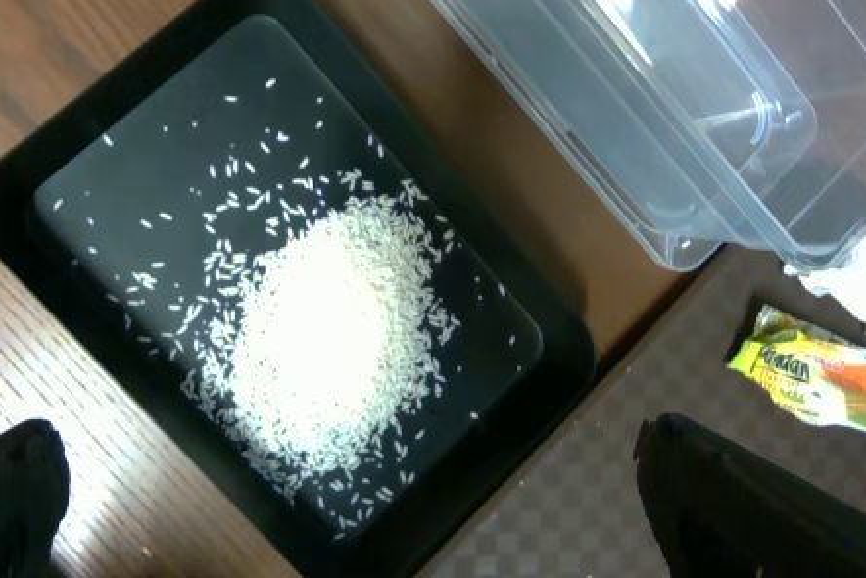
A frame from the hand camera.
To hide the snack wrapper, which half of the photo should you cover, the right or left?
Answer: right
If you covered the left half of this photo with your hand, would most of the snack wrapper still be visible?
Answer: yes
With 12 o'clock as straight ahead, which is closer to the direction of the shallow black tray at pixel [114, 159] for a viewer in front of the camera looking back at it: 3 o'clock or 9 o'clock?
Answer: 3 o'clock
